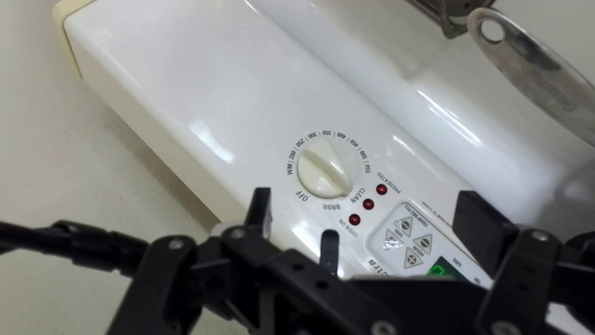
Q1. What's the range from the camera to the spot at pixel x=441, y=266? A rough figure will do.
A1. roughly 0.27 m

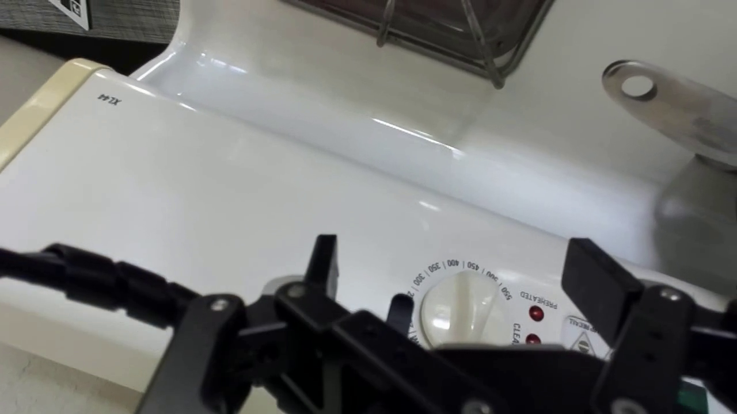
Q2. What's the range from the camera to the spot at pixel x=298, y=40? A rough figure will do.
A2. roughly 0.38 m

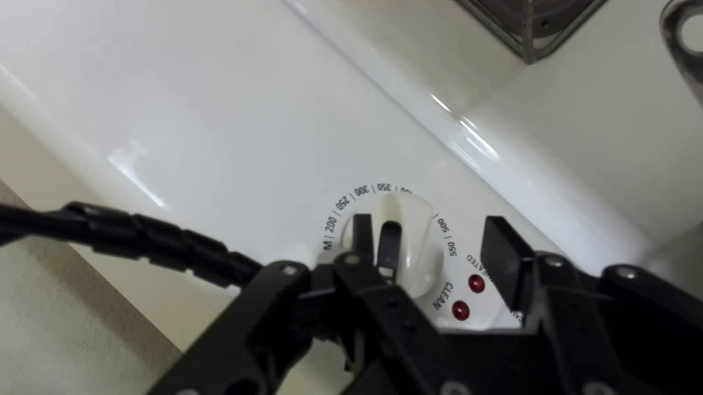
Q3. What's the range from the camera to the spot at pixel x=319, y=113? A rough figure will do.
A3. roughly 0.22 m

